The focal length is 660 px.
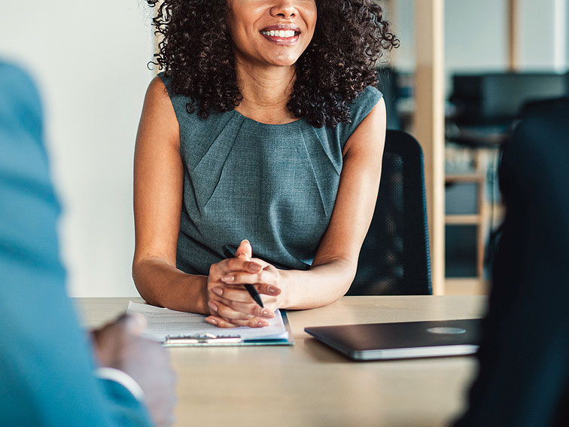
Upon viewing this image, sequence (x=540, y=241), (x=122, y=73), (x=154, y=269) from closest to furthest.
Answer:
(x=540, y=241)
(x=154, y=269)
(x=122, y=73)

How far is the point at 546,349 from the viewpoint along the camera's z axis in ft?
1.37

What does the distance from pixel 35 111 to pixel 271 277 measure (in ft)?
2.58

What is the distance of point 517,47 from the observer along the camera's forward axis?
8500mm

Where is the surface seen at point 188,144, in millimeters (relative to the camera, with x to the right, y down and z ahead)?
(-216, -156, 1498)

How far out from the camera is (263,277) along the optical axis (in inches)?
43.1

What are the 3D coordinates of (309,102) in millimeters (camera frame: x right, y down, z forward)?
(59, -259, 1555)

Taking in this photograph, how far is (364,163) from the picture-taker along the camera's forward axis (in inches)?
59.2

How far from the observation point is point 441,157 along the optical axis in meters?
2.63

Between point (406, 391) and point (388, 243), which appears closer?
point (406, 391)

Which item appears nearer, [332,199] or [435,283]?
[332,199]

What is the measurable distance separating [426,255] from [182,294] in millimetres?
643

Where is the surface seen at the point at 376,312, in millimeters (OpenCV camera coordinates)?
(158, 170, 1135)

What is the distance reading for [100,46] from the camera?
6.82 ft

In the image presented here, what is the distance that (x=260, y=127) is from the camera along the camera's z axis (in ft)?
5.07

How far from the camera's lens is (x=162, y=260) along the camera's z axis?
138 cm

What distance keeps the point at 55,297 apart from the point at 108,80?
73.2 inches

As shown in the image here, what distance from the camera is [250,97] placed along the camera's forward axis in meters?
1.60

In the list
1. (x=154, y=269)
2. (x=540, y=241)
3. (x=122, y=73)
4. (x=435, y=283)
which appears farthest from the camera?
(x=435, y=283)

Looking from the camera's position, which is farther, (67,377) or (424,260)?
(424,260)

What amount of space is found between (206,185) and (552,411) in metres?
1.13

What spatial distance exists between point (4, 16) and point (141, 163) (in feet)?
3.01

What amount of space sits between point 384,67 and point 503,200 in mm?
1714
